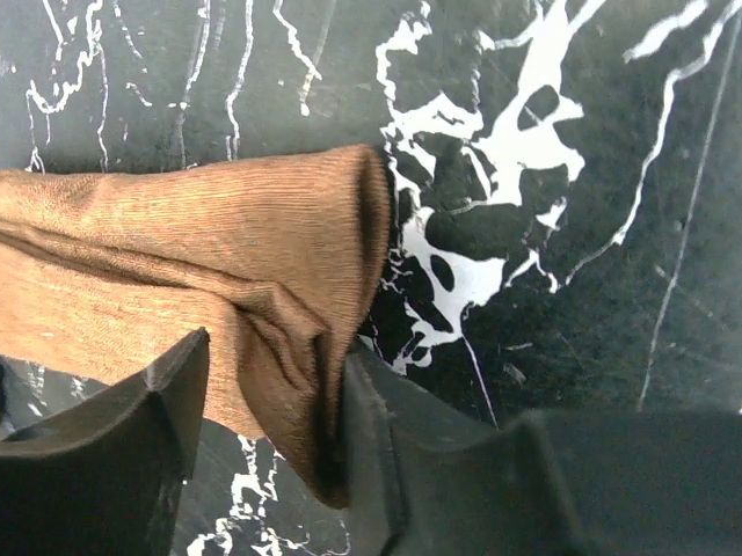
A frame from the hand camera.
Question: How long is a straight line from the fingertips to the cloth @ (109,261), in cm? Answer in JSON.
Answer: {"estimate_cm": 6.7}

